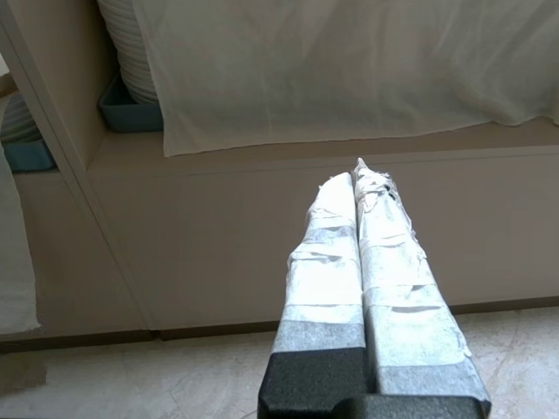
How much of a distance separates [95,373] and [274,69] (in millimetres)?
627

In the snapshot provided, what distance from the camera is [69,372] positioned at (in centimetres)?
79.6

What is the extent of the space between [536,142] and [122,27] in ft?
1.857

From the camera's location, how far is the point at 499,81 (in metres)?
0.551

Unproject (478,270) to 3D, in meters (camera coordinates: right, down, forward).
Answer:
(0.346, 0.106, 0.698)

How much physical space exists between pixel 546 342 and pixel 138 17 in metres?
0.858

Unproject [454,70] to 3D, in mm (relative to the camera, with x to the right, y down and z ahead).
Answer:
(236, -189, 544)

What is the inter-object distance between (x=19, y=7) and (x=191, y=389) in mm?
614

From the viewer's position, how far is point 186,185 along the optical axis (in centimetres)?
56.7

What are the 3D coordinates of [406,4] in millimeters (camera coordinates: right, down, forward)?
(158, -255, 502)

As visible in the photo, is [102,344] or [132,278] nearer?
[132,278]

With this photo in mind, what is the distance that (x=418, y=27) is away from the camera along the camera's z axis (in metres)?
0.517

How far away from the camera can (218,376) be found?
2.499 ft

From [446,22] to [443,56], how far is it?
0.139 ft

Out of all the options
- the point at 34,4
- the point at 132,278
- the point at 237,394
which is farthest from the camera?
the point at 237,394

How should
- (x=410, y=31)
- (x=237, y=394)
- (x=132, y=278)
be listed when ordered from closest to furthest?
1. (x=410, y=31)
2. (x=132, y=278)
3. (x=237, y=394)

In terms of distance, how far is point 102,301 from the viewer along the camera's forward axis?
0.721 m

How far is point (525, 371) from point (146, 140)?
2.443 feet

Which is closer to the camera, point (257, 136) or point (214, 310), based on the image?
point (257, 136)

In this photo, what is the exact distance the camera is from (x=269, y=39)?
0.529 meters

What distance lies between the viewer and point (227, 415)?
2.344 ft

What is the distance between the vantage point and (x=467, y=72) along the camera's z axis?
0.546m

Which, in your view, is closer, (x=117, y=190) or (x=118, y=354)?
(x=117, y=190)
